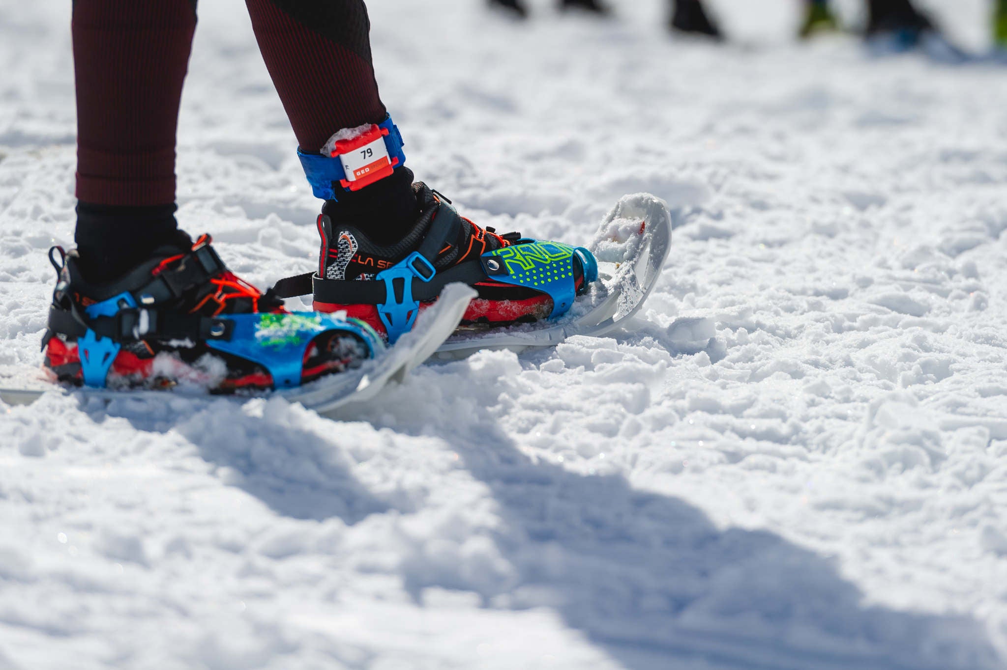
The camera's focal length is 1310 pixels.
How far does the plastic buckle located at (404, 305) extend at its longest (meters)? 0.086 m.
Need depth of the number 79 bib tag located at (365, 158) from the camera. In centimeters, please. 113.3 cm.
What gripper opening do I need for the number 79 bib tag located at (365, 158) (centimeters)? 5.3 cm.
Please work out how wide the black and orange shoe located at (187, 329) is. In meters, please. 0.118 m.
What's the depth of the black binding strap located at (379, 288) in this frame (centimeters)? 119.3 cm.
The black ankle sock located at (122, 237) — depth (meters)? 1.034 m.
